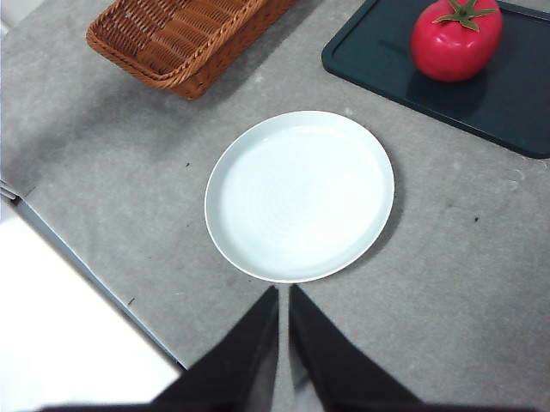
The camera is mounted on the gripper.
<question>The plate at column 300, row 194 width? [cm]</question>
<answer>My estimate is 18.5 cm.</answer>
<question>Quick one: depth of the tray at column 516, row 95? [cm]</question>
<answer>Depth: 37.2 cm.</answer>
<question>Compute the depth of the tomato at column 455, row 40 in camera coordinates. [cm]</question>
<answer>Roughly 34.6 cm.</answer>
